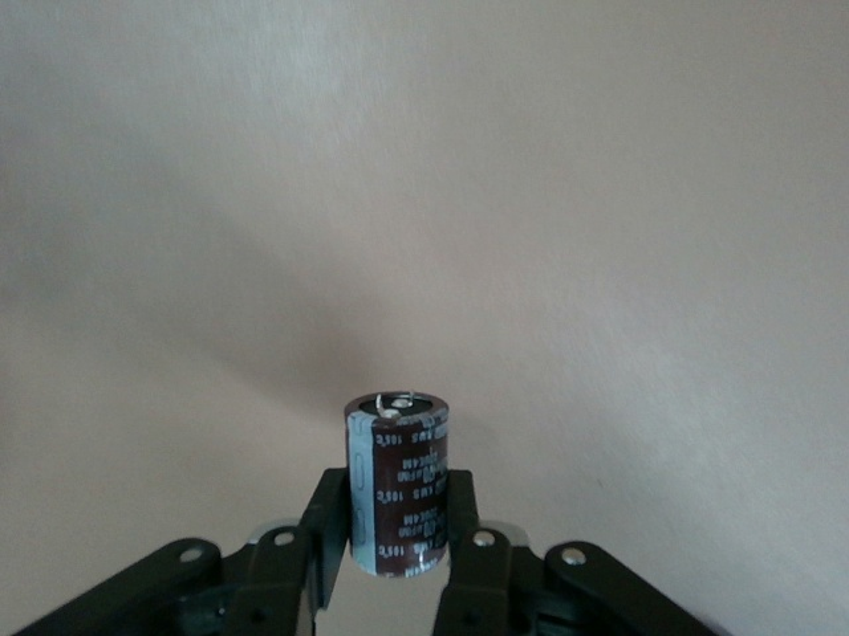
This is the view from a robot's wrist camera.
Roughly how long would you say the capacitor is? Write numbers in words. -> Five centimetres
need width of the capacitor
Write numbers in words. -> Three centimetres
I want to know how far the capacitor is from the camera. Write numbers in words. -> Thirteen centimetres
